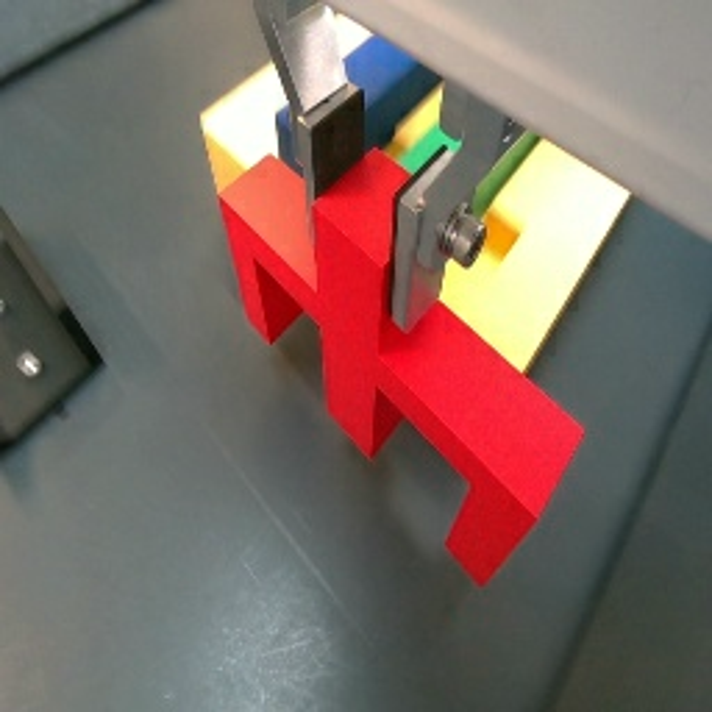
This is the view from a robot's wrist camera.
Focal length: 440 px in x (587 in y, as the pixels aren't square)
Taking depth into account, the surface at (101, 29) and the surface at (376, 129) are three hundred thirty-five millimetres apart.
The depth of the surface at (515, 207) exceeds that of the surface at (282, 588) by thirty-three millimetres.
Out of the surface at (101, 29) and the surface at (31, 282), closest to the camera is the surface at (31, 282).
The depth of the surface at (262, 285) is two hundred twenty-five millimetres.
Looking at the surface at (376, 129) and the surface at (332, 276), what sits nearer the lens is the surface at (332, 276).
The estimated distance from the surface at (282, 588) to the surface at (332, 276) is one hundred twenty-seven millimetres.
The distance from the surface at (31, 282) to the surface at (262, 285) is one hundred eighty-two millimetres.
